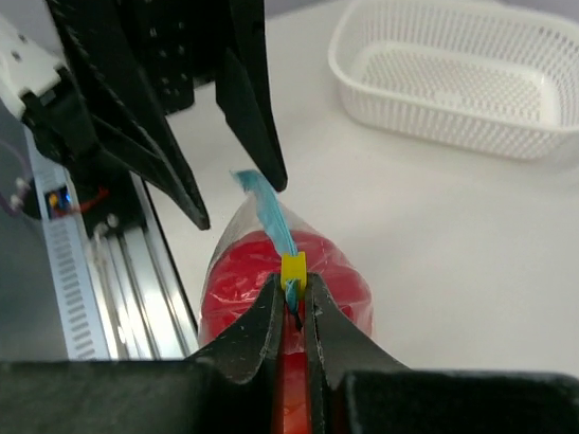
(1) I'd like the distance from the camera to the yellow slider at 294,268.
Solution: The estimated depth of the yellow slider at 294,268 from the camera is 13.6 cm.
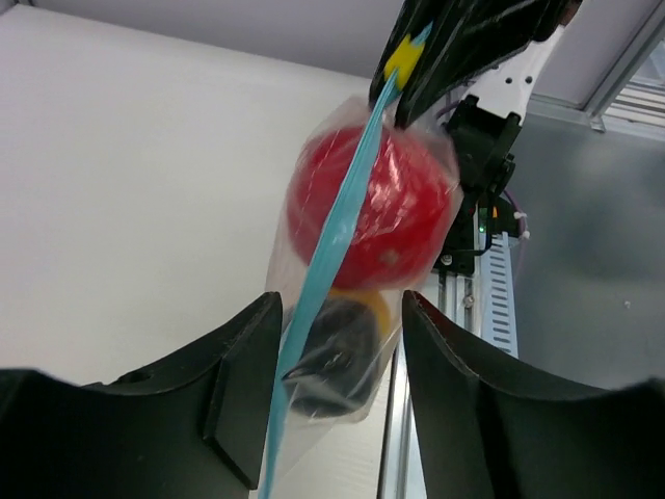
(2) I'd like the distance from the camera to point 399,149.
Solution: The estimated depth of point 399,149 from the camera is 15.4 cm.
